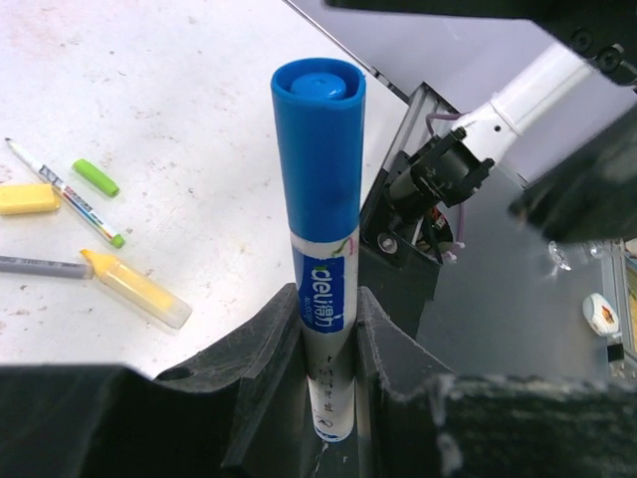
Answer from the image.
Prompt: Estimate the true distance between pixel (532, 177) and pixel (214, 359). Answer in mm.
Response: Roughly 879 millimeters

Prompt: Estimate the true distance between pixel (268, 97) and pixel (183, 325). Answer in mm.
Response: Roughly 329 millimeters

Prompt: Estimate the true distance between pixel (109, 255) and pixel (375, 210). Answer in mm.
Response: Roughly 322 millimeters

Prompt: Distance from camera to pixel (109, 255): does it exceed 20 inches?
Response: No

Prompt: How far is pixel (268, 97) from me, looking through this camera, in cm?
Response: Roughly 58.0 centimeters

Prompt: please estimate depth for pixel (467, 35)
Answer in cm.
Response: Roughly 69.3 centimeters

